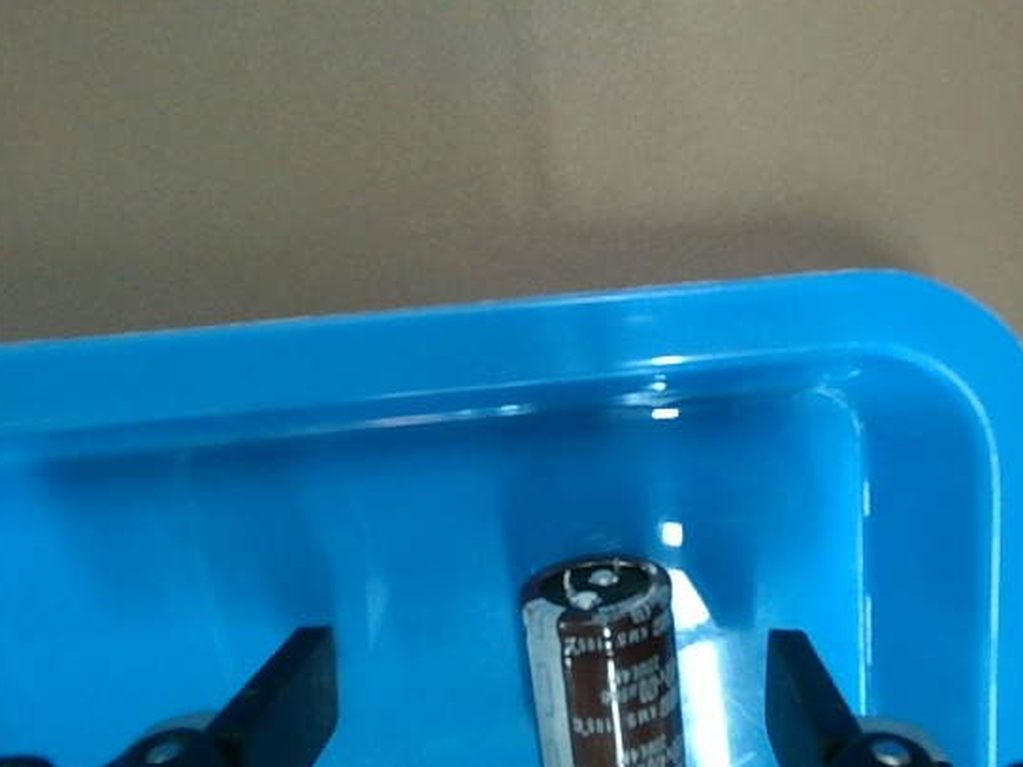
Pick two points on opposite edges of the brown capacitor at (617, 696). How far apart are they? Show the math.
Physical size ≈ 2.7 cm
Edges: (536, 705), (678, 690)
Size in the image = √((678 - 536)² + (705 - 690)²) = 143 px
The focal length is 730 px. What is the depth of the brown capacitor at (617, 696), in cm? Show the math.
Distance from the camera = focal length · physical size / size in the image = 730 · 2.7 / 143 = 13.8 cm
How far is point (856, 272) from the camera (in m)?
0.121
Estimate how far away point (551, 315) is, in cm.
11.8
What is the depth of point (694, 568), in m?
0.160
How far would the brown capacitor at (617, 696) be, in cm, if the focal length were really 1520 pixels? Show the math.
Distance from the camera = focal length · physical size / size in the image = 1520 · 2.7 / 143 = 28.7 cm
